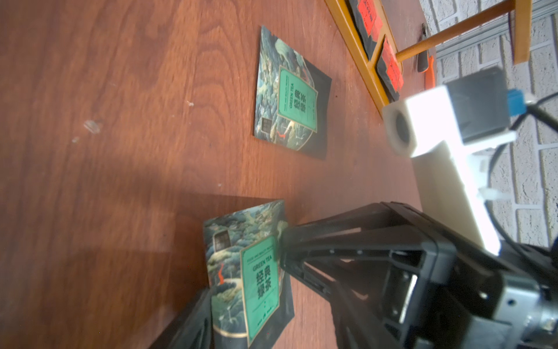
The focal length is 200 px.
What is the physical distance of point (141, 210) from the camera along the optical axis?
0.309 ft

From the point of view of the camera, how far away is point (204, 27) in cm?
11.9

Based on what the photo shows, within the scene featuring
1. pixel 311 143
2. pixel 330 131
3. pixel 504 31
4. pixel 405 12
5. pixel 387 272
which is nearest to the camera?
pixel 387 272

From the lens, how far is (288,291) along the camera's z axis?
0.146m

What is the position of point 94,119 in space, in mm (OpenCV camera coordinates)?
(-78, -25, 85)

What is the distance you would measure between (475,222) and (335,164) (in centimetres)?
11.6

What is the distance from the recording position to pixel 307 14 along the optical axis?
0.187 meters

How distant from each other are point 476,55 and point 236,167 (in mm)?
915

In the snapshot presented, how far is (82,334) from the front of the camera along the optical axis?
0.261 ft

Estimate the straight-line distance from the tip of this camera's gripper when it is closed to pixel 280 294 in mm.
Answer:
45

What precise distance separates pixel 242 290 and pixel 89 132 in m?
0.099

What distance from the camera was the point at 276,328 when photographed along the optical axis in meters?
0.127

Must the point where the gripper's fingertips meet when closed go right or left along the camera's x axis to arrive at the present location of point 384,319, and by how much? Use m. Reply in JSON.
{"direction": "right", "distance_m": 0.062}

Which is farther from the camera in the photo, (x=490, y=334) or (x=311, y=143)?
(x=311, y=143)

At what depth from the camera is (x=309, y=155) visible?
0.180 meters

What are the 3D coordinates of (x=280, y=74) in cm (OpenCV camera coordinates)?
(0.4, -7.8, 15.5)

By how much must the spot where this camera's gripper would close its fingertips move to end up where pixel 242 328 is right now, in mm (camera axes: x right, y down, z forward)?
(-17, 21, 4)

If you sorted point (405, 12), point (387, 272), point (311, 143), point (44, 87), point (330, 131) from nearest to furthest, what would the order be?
point (44, 87) < point (387, 272) < point (311, 143) < point (330, 131) < point (405, 12)

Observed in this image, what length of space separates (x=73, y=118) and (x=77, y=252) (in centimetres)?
5.1

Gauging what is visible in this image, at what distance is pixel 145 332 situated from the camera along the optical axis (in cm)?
9.3

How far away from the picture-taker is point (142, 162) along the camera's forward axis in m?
0.095

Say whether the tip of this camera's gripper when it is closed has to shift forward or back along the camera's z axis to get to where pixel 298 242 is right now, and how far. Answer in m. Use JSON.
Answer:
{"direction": "forward", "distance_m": 0.039}

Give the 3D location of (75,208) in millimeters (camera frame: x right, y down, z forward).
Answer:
(-81, 11, 80)

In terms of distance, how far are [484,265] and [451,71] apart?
0.852 meters

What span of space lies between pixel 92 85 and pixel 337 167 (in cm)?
19.5

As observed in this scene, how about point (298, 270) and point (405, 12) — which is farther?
point (405, 12)
